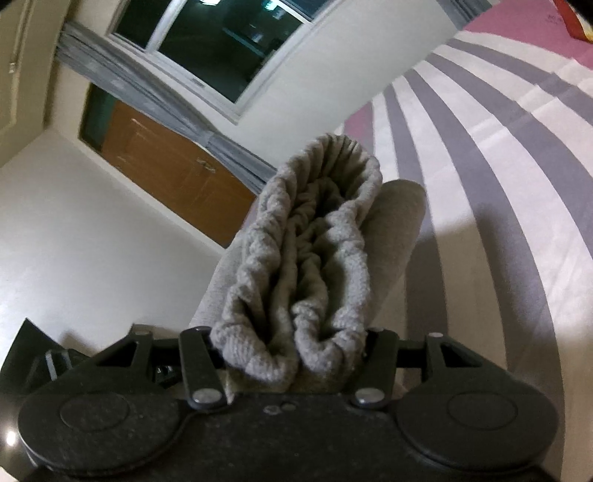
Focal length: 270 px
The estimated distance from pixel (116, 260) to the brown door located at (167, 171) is 0.9 m.
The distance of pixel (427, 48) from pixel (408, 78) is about 0.9 m.
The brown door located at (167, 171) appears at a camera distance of 2.1 m.
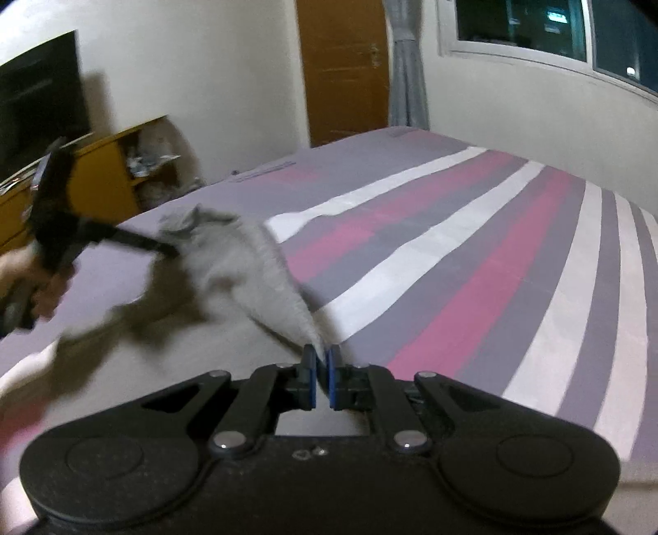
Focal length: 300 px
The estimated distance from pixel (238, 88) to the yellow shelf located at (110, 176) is 1.2 m.
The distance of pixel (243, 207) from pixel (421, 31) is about 1.7 m.
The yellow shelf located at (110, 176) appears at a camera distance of 1.2 m.
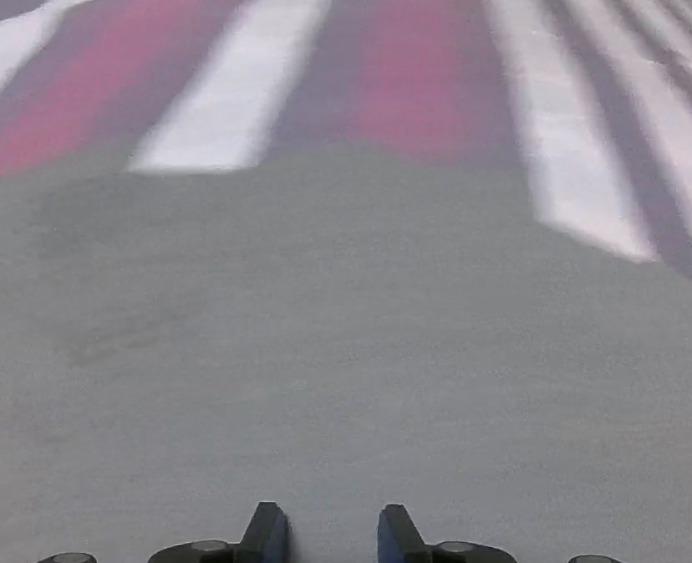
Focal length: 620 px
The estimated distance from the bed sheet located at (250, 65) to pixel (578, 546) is 0.3 m.
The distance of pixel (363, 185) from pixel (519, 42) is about 0.3 m.
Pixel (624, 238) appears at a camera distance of 0.3 m.
